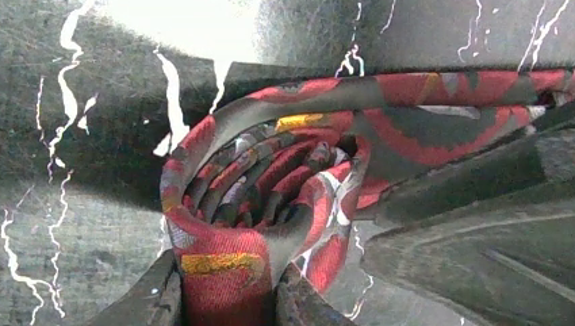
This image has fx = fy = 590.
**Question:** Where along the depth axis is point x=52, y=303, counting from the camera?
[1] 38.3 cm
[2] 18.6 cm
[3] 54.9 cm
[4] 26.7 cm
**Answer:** [2]

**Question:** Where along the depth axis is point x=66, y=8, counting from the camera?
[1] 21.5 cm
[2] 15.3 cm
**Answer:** [2]

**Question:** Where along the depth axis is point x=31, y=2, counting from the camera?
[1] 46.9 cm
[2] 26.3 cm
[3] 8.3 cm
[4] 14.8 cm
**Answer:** [4]

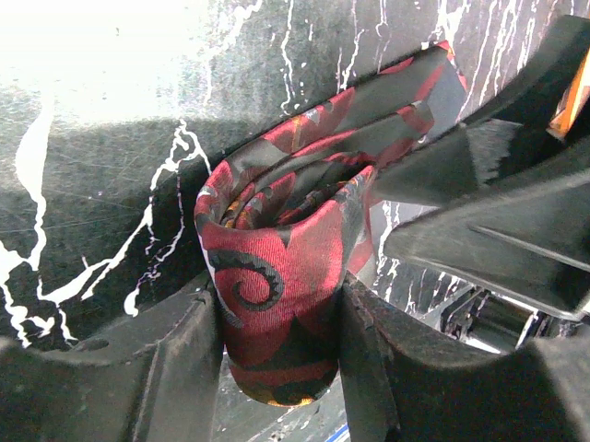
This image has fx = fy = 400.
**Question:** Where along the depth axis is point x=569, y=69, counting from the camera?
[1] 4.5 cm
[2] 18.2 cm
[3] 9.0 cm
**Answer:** [2]

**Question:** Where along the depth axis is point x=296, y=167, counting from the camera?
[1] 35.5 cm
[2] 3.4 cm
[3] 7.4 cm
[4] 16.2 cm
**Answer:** [4]

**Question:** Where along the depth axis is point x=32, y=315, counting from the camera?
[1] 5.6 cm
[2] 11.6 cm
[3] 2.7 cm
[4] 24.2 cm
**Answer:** [2]

